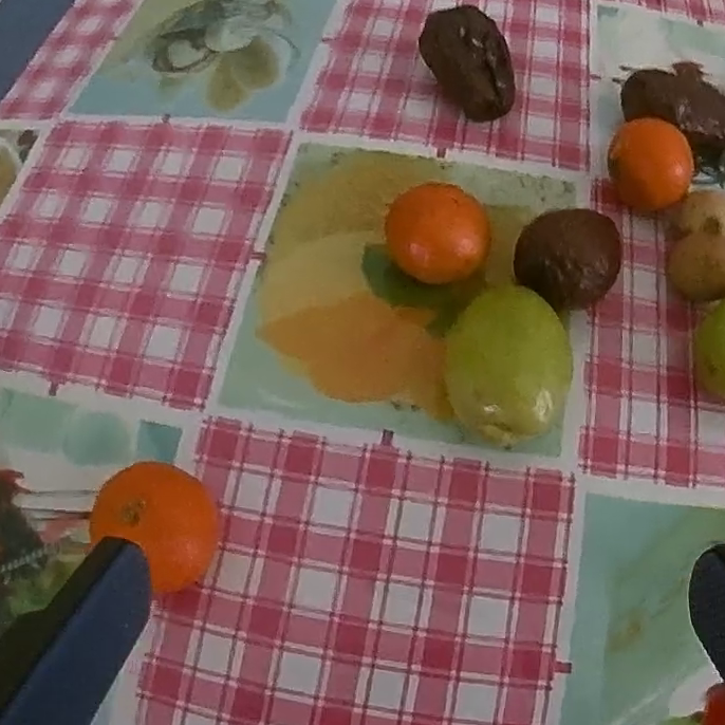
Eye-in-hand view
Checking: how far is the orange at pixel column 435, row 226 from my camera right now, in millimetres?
Somewhere near 205 mm.
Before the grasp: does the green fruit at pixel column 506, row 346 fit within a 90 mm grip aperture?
Yes
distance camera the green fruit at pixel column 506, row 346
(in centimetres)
Its depth is about 18.3 cm.
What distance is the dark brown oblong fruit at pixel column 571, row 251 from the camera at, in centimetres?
20.1 cm, roughly.
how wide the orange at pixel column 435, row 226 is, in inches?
1.3 in or so.
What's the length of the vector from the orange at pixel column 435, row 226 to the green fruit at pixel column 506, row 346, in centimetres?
~4.8 cm
